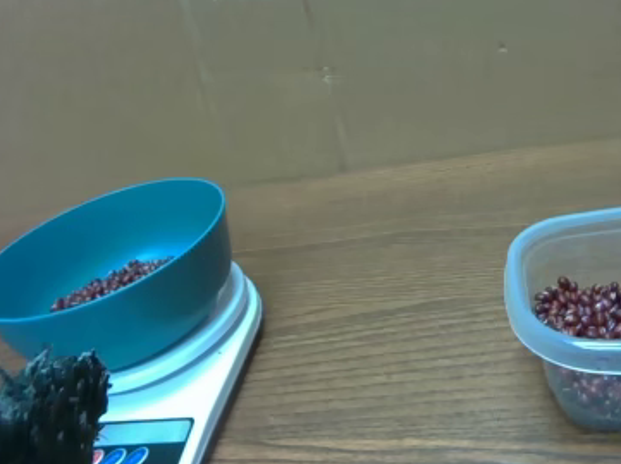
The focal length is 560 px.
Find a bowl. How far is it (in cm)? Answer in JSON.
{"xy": [152, 220], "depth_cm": 45.0}
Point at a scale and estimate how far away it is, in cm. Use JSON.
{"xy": [171, 392], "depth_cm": 34.3}
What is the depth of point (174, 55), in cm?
62.9
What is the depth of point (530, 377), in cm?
32.8
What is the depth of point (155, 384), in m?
0.35
